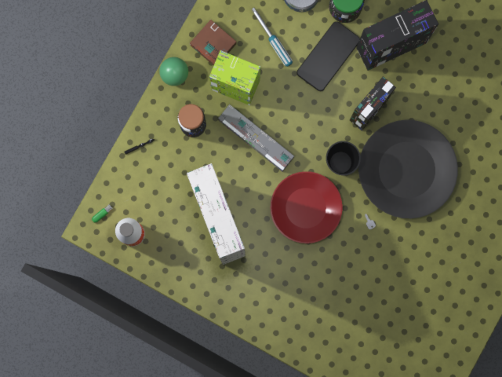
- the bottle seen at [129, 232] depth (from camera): 9.2 feet
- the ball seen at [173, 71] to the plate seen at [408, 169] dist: 1.9 feet
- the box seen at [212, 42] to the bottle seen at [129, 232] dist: 1.6 feet
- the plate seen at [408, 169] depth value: 9.7 feet
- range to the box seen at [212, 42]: 9.8 feet
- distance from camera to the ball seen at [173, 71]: 9.6 feet
